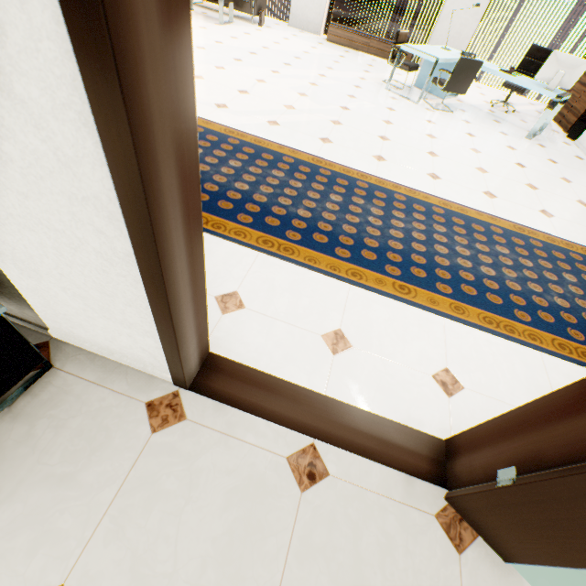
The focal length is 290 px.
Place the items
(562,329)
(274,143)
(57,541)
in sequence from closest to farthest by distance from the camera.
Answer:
1. (57,541)
2. (562,329)
3. (274,143)

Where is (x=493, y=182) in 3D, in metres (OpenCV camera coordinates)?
(2.79, -1.54, 4.09)

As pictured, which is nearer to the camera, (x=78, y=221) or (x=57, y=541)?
(x=78, y=221)

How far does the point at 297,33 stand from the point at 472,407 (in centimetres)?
1028

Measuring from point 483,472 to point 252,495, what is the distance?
103cm

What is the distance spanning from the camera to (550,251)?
3.16 m

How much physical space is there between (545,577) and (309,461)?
1.16m

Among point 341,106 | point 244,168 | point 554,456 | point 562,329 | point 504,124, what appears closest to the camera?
point 554,456

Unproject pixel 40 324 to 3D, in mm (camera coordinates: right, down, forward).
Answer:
(-1328, 166, 1543)

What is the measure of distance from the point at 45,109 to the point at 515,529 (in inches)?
80.1

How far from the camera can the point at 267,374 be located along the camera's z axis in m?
1.67

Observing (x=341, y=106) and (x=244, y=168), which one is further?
(x=341, y=106)

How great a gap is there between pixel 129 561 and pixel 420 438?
4.69ft

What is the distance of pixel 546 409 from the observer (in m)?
1.10

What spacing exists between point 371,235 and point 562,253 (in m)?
2.26

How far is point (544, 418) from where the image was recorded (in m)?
1.09

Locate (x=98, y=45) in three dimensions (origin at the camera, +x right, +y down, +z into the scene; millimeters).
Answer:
(-311, -396, 469)

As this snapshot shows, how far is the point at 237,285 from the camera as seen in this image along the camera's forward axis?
206cm

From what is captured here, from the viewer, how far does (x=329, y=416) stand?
1.59 meters

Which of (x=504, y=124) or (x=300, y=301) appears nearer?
(x=300, y=301)

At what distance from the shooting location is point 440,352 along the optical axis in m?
2.02

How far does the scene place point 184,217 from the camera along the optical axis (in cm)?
87

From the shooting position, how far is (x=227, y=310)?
191cm
